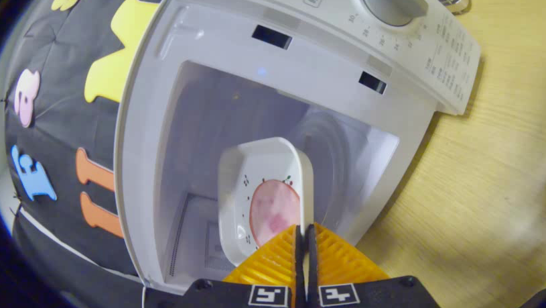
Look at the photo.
How far away does pixel (313, 245) sit from the point where this was shot? Report lengths in millimetres. Leave out the unit. 114
400 millimeters: is pixel (339, 227) farther than that from the camera? nope
Any idea how far pixel (303, 185) is from pixel (418, 138)? Report lengths in millimetres. Leave out the unit. 118
Does pixel (460, 85) lie beyond 200 millimeters of the camera? nope
How much distance separates the camera from pixel (467, 134)? Report lengths in millimetres. Leave out the unit. 132
How far from the camera would you say pixel (128, 213) is? Report lengths in millimetres. Leave out the unit. 141
How far is pixel (303, 185) from me, looking through this camera? Report lengths in millimetres. Leave out the unit. 143
Find the distance between pixel (418, 138) and the camera. Report lengths in millimetres. Leave out the unit. 160
